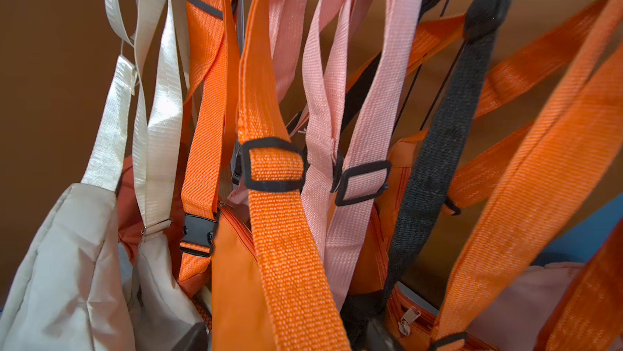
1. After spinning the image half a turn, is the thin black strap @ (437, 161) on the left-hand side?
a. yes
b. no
a.
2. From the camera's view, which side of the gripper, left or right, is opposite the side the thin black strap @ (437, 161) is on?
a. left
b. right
a.
